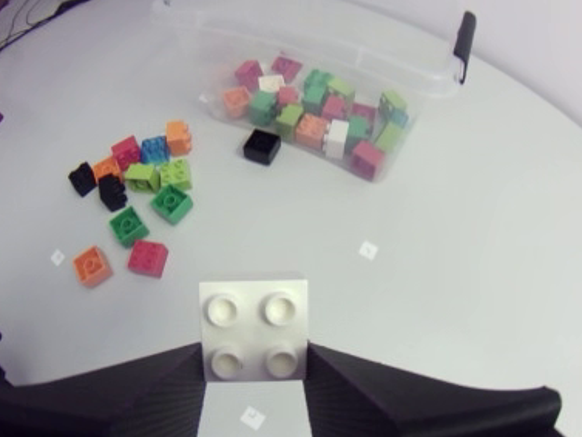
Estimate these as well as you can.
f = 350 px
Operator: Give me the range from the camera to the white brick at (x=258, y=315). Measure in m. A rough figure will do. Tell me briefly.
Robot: It's about 0.10 meters away.
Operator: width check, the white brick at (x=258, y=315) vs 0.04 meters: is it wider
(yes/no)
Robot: no
